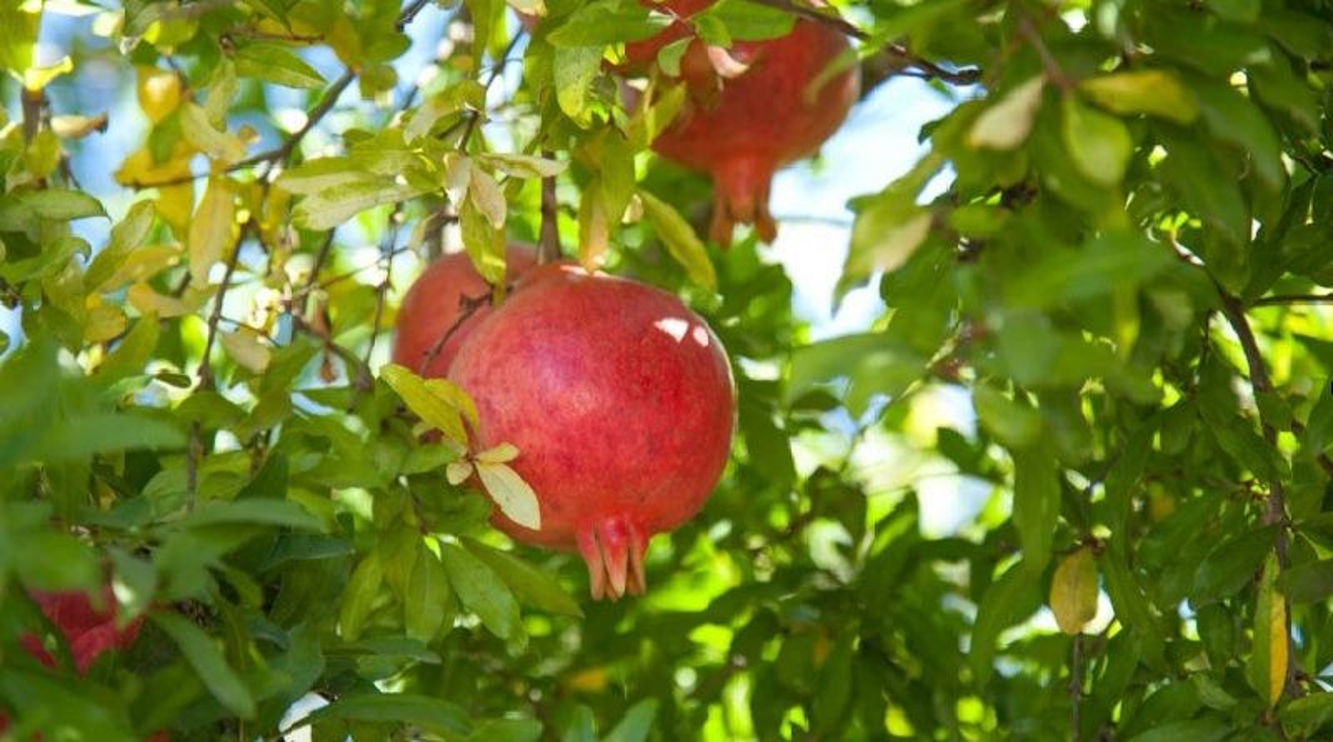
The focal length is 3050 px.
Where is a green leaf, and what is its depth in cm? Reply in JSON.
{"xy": [1088, 270], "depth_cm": 75.4}
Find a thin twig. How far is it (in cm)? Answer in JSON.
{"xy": [1272, 439], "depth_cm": 106.7}
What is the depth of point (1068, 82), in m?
0.80
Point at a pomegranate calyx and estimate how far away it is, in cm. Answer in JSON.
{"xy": [614, 557], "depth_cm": 99.5}
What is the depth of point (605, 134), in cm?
102.9
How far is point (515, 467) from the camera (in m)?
0.98
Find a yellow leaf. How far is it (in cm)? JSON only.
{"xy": [210, 230], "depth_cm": 113.6}
